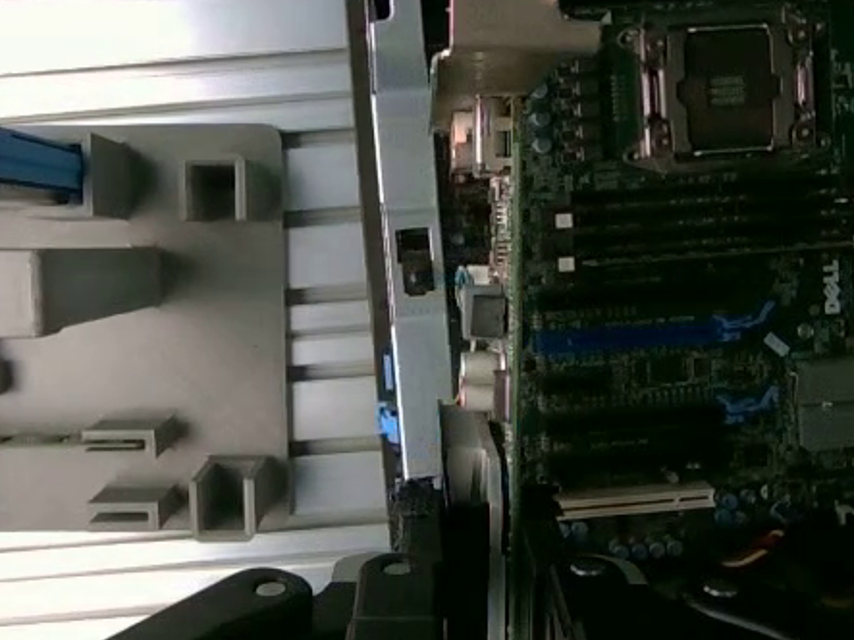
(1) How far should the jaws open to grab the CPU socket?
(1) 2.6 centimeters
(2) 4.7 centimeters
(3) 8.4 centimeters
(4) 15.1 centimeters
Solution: 3
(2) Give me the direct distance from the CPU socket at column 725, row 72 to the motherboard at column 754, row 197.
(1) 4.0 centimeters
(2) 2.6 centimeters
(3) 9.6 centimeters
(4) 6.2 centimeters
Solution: 4
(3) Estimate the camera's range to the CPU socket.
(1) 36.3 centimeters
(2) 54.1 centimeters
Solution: 1
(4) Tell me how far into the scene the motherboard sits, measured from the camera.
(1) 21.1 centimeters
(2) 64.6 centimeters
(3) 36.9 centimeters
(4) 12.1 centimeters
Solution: 3
